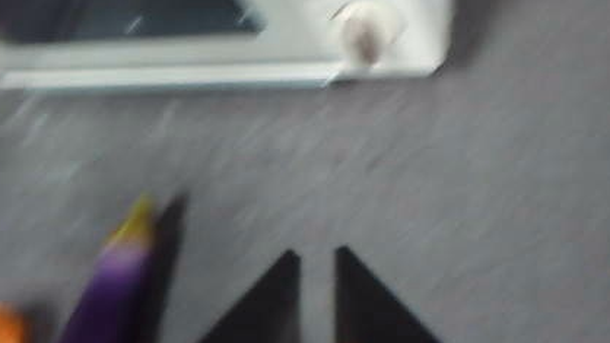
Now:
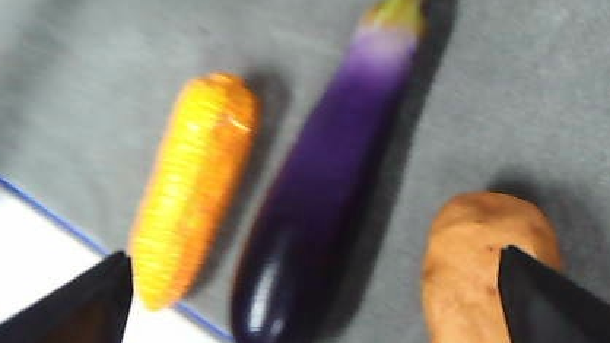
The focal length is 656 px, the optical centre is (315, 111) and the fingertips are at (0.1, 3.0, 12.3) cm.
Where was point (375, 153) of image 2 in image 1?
out of view
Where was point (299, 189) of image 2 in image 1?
out of view
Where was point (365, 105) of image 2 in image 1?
[113, 306]
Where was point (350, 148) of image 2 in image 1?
[101, 341]
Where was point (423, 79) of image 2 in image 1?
[164, 279]
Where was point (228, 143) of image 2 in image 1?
out of view
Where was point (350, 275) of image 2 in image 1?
out of view
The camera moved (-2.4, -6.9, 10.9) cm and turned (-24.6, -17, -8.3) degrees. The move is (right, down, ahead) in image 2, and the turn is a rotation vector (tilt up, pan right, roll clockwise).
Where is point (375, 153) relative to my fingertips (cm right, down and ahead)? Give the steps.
Same point in image 1: out of view, so can't triangulate
Depth by eye ≈ 31.5 cm
Right of the camera = (x − centre x) × depth ÷ focal length = (375 − 315) × 31.5 ÷ 656 = 2.9 cm
Down from the camera = (y − centre y) × depth ÷ focal length = (153 − 111) × 31.5 ÷ 656 = 2.0 cm
Offset = (right, down, depth) − fingertips = (2.9, 2.0, 31.5) − (0.1, 3.0, 12.3) = (2.8, -1.0, 19.2) cm
Would the fingertips close on that exact spot? no
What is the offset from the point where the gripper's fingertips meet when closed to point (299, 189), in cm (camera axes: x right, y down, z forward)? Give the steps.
Same point in image 1: out of view, so can't triangulate
Depth by eye ≈ 31.1 cm
Right of the camera = (x − centre x) × depth ÷ focal length = (299 − 315) × 31.1 ÷ 656 = -0.8 cm
Down from the camera = (y − centre y) × depth ÷ focal length = (189 − 111) × 31.1 ÷ 656 = 3.7 cm
Offset = (right, down, depth) − fingertips = (-0.8, 3.7, 31.1) − (0.1, 3.0, 12.3) = (-0.9, 0.7, 18.8) cm
Would the fingertips close on that exact spot? no
